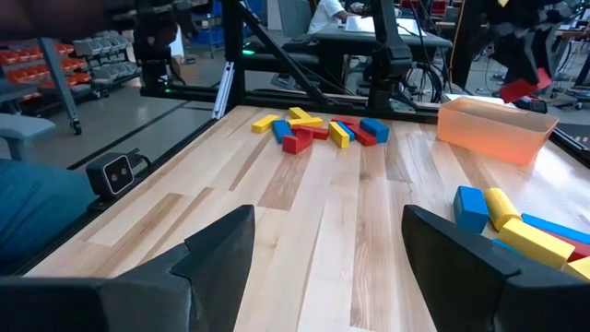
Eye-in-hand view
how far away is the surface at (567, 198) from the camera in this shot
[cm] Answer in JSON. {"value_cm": 44.4}
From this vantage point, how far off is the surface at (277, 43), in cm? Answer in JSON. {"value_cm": 69.9}
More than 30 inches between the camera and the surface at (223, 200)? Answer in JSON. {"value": false}
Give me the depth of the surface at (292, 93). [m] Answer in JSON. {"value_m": 0.818}
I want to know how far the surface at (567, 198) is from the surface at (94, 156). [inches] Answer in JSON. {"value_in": 111.1}
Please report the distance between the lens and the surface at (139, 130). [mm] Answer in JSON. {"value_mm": 2836}
